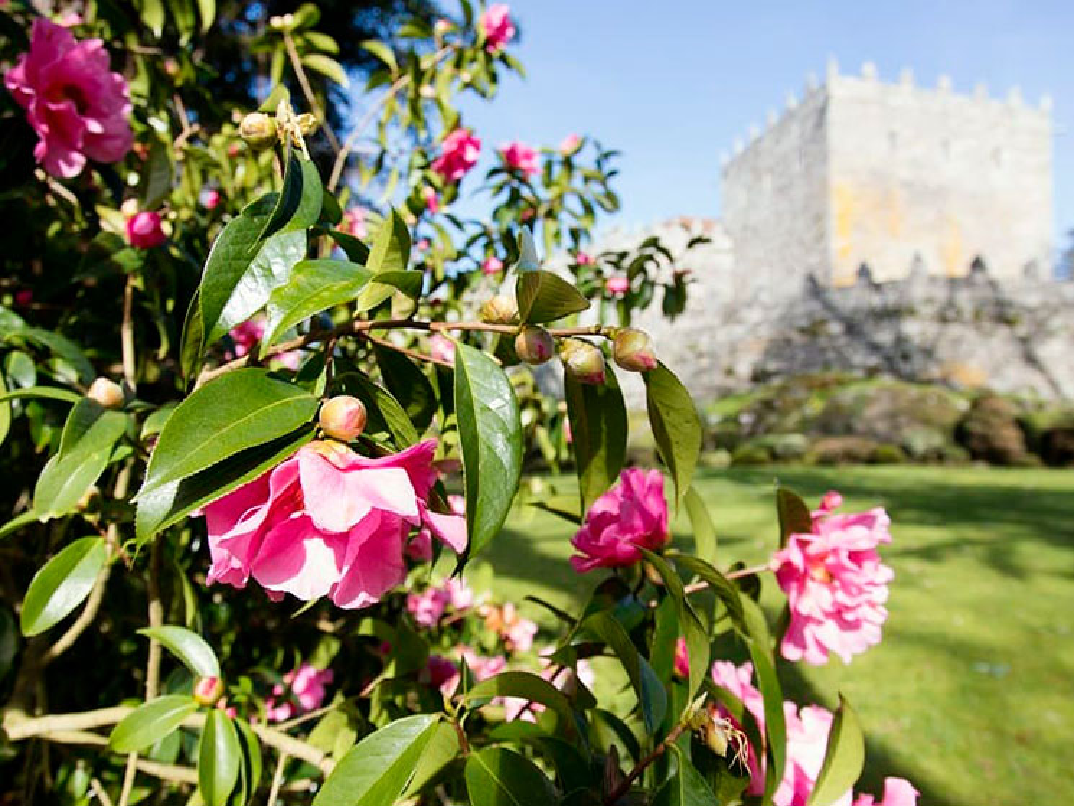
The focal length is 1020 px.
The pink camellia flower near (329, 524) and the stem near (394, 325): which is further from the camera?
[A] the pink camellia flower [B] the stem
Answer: [B]
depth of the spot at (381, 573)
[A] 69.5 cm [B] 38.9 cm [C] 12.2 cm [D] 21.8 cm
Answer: [B]
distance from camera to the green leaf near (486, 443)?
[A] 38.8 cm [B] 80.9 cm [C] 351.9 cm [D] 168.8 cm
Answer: [A]
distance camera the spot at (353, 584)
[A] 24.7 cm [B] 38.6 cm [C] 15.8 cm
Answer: [B]
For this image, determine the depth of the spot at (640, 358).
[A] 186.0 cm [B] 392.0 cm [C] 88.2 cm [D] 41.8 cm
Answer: [D]
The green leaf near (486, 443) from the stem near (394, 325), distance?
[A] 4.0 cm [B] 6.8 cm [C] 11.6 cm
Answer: [B]
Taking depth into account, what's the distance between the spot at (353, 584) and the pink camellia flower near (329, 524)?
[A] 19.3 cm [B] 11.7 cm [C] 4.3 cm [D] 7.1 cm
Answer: [C]
